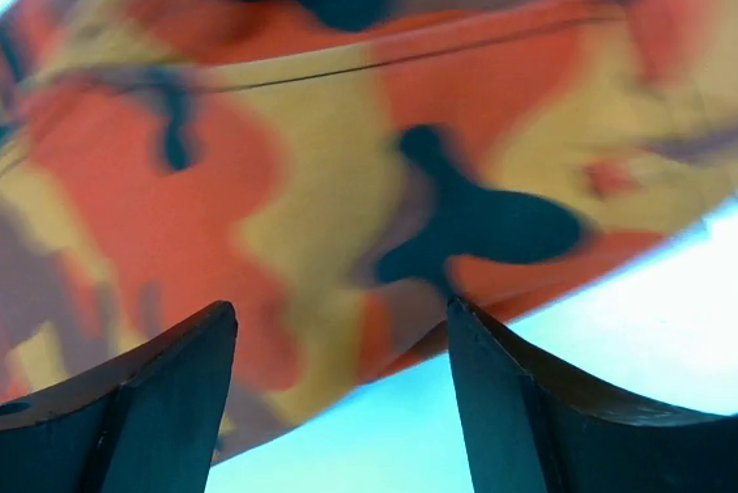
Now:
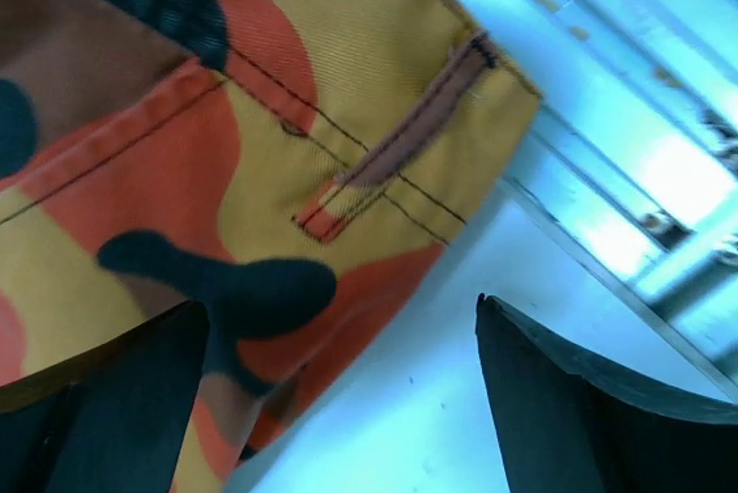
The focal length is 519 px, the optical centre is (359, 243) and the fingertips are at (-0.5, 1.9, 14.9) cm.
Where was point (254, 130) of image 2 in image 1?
[604, 72]
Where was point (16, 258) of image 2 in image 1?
[320, 113]
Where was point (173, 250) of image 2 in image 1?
[455, 155]
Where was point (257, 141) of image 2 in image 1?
[599, 84]
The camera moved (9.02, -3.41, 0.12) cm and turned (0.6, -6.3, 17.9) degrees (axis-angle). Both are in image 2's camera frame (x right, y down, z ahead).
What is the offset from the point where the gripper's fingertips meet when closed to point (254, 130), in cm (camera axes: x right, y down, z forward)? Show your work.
In image 1: (604, 72)
Lens distortion: small
With the camera's turn undone = (604, 72) rotated by (-0.6, 6.3, -17.9) degrees = (607, -10)
Disparity in x = 607 - 254 = 353 px
Pixels from centre = 607 - 359 = 248 px
Depth = (focal length * move right - pixels from centre * move ahead) / disparity = (519 * 9.02 - 248 * 0.12) / 353 = (4681.38 - 29.76) / 353 = 4651.62 / 353 = 13.2 cm
Right of the camera = (x - centre x) * depth / focal length = (254 - 359) * 13.2 / 519 = -2.7 cm
Down from the camera = (y - centre y) * depth / focal length = (130 - 243) * 13.2 / 519 = -2.9 cm
Offset = (right, down, depth) - fingertips = (-2.7, -2.9, 13.2) - (-0.5, 1.9, 14.9) = (-2.2, -4.8, -1.7) cm
Between the fingers? no
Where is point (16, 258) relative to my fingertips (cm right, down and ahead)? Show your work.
In image 1: (320, 113)
Lens distortion: small
With the camera's turn undone = (320, 113) rotated by (-0.6, 6.3, -17.9) degrees = (339, 129)
Disparity in x = 339 - 16 = 323 px
Pixels from centre = 339 - 359 = -20 px
Depth = (focal length * move right - pixels from centre * move ahead) / disparity = (519 * 9.02 - (-20) * 0.12) / 323 = (4681.38 - (-2.4)) / 323 = 4683.78 / 323 = 14.5 cm
Right of the camera = (x - centre x) * depth / focal length = (16 - 359) * 14.5 / 519 = -9.6 cm
Down from the camera = (y - centre y) * depth / focal length = (258 - 243) * 14.5 / 519 = 0.4 cm
Offset = (right, down, depth) - fingertips = (-9.6, 0.4, 14.5) - (-0.5, 1.9, 14.9) = (-9.1, -1.5, -0.4) cm
Between the fingers? no
